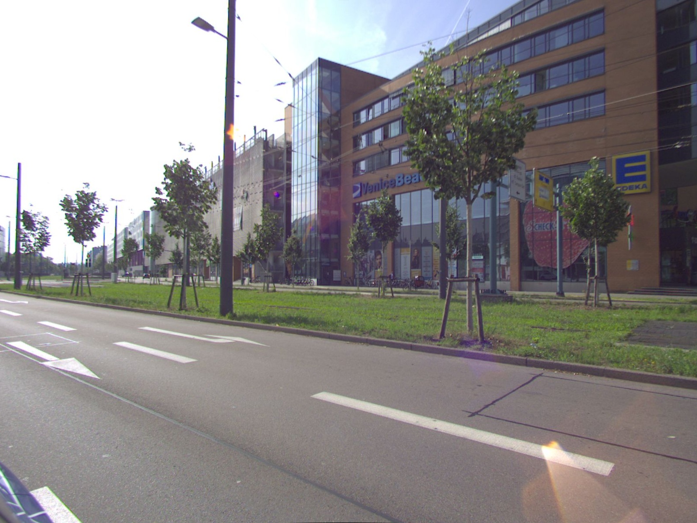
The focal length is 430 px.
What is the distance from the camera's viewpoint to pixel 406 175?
48.2 metres

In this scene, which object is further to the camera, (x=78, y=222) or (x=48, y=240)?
(x=48, y=240)

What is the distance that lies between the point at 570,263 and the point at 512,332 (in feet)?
95.3

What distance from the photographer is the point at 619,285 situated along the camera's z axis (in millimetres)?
33176

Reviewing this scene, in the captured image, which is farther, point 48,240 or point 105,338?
point 48,240

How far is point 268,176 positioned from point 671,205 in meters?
58.2

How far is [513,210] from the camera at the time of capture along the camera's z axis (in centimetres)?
3884

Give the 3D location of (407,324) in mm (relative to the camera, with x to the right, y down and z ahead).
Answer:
(1690, 1747, 12468)

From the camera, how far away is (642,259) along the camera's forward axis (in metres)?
32.2

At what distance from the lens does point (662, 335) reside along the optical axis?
1088cm

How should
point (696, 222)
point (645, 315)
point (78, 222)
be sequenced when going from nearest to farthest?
1. point (645, 315)
2. point (78, 222)
3. point (696, 222)

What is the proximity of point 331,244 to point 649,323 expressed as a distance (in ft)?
159

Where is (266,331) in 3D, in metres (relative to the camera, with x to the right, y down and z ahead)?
(-1.95, 1.62, 10.34)

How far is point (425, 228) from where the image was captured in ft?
153

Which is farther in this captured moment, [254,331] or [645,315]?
[645,315]

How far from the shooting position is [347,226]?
57151 millimetres

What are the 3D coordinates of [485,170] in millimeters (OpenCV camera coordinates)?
(2553, -1645, 8097)

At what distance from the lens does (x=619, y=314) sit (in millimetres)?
16301

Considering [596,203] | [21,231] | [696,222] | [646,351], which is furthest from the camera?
[696,222]

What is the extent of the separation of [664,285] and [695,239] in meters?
4.37

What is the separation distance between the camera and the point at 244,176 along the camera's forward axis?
76863 mm

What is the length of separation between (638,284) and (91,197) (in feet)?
122

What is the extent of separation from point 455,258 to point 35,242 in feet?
104
